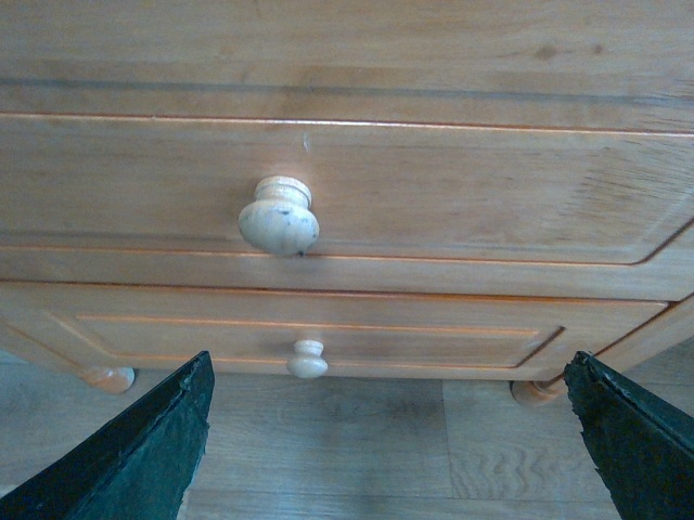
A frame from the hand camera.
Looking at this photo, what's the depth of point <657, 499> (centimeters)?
Its depth is about 7.3cm.
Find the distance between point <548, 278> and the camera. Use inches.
I'd estimate 7.4in.
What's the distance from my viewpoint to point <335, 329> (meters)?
Looks like 0.249m.
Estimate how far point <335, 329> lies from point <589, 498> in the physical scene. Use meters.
Estimated: 0.318m.
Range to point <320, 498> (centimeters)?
I'd estimate 38.6cm.
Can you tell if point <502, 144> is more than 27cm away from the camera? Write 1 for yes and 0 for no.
0
